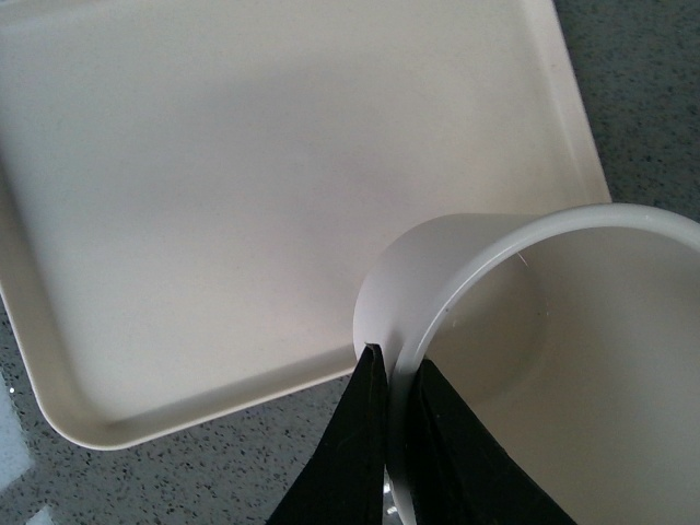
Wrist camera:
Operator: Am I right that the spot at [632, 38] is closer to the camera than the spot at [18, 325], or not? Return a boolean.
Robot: False
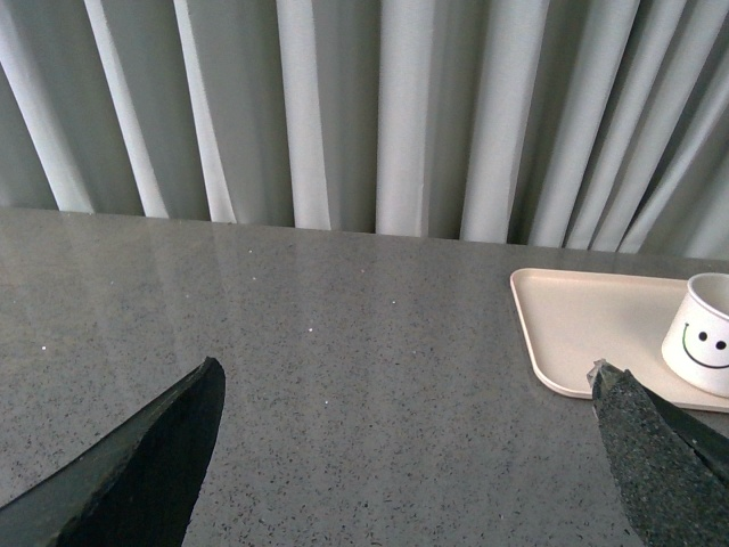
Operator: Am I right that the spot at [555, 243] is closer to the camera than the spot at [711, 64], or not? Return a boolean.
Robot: False
